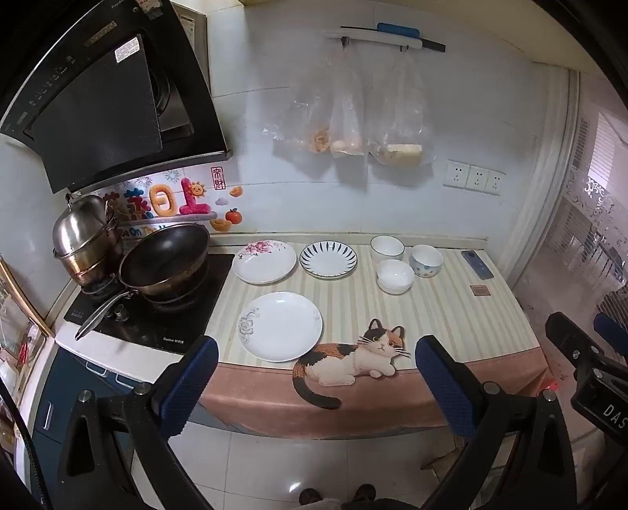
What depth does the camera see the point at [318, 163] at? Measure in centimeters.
67.5 cm
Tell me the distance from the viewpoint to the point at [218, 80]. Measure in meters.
0.491 m
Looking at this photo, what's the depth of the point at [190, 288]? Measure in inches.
23.9 in
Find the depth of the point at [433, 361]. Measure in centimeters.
9.4 cm
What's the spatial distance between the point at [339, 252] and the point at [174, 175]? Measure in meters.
0.641 m
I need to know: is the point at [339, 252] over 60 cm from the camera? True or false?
True
